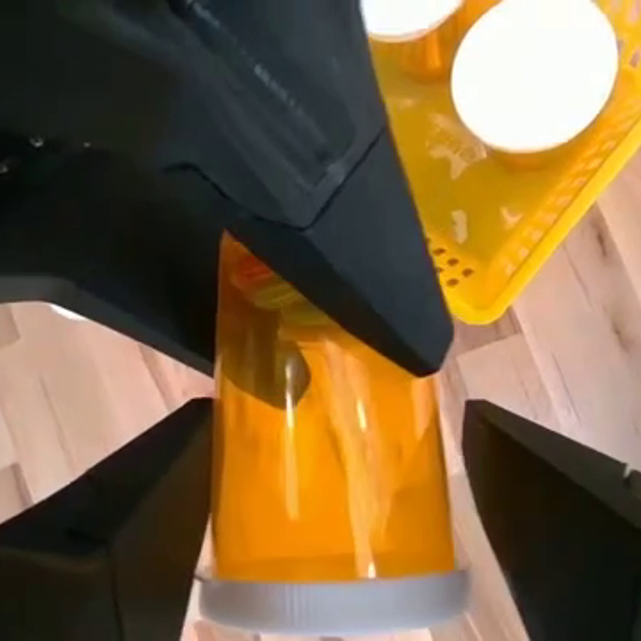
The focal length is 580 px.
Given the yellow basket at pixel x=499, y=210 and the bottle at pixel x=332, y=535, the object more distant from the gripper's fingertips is the yellow basket.
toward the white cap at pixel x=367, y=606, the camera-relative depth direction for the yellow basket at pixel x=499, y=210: closer
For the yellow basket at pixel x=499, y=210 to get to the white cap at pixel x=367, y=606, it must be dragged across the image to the left.
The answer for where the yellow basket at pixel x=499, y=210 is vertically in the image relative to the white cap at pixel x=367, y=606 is up.
